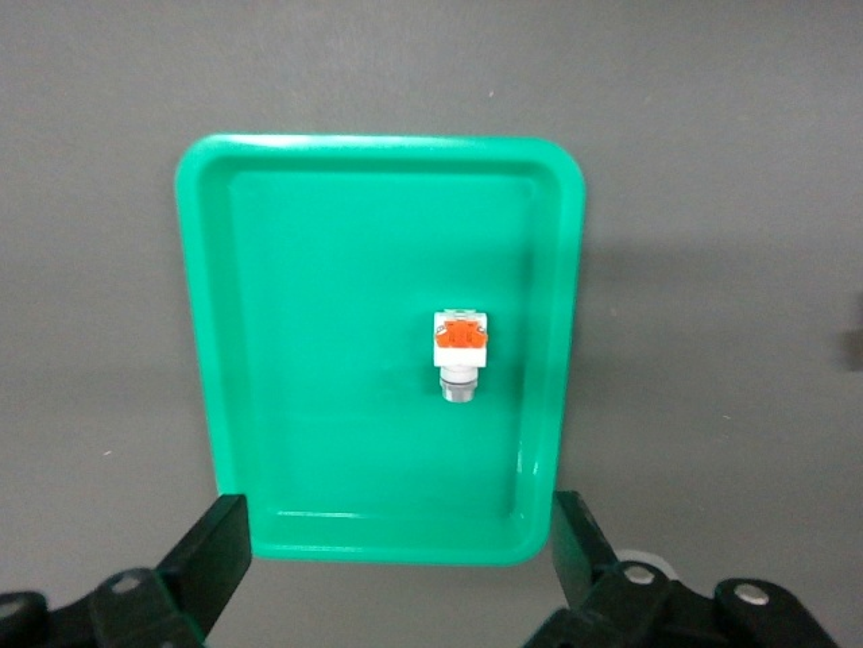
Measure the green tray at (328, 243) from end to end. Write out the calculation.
Actual span ≈ 26.2 cm
Endpoints: (199, 347), (568, 352)
Span in pixels = √((568 − 199)² + (352 − 347)²) = 369 px
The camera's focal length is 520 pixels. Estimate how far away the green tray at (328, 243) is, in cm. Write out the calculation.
Depth = focal length × actual span / span in pixels = 520 × 26.2 / 369 = 36.9 cm
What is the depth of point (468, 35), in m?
0.329
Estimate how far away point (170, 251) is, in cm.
37.9
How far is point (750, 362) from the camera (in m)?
0.398
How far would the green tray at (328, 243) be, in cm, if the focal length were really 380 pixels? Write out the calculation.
Depth = focal length × actual span / span in pixels = 380 × 26.2 / 369 = 27.0 cm
